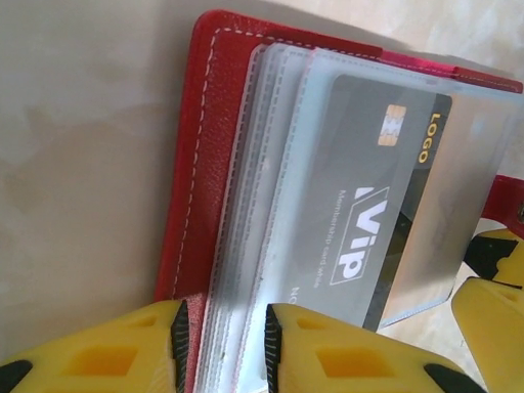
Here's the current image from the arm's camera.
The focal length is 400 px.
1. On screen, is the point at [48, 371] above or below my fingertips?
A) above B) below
B
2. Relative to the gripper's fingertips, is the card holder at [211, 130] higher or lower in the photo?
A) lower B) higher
B
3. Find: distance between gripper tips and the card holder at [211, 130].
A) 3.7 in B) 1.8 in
B
